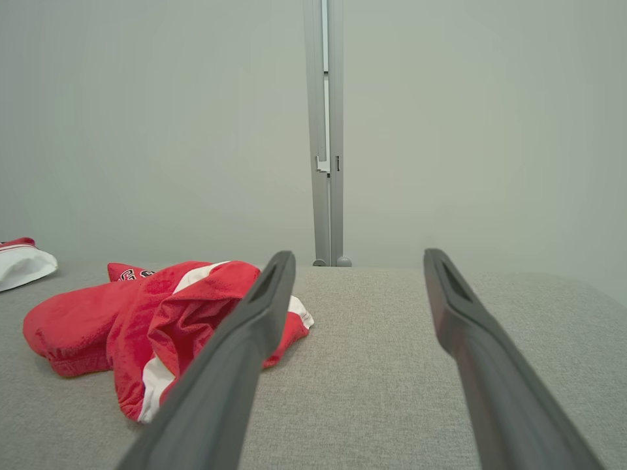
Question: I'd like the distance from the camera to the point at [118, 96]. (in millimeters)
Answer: 704 millimeters

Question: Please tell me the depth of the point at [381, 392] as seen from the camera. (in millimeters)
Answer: 270 millimeters

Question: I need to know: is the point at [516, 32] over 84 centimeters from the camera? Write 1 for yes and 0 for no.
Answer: 0

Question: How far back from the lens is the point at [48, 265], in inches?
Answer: 19.1 inches

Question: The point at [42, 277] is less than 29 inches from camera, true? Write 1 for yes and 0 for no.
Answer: 1

